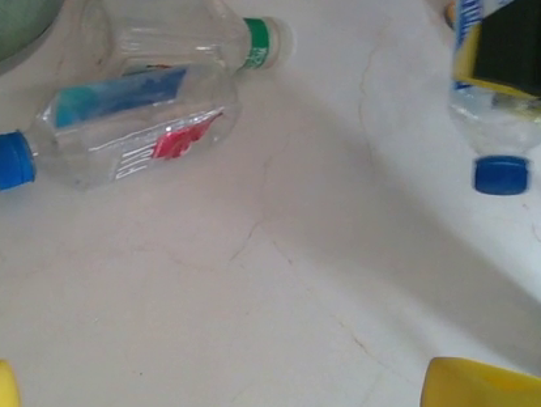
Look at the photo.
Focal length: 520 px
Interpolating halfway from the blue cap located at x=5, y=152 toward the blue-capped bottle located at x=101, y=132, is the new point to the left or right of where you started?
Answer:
right
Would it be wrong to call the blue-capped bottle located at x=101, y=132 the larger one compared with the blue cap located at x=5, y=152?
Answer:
no
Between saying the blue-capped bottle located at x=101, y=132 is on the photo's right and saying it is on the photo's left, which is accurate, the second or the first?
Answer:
the second
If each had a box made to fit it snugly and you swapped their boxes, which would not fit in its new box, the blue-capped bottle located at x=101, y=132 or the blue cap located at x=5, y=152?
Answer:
the blue-capped bottle
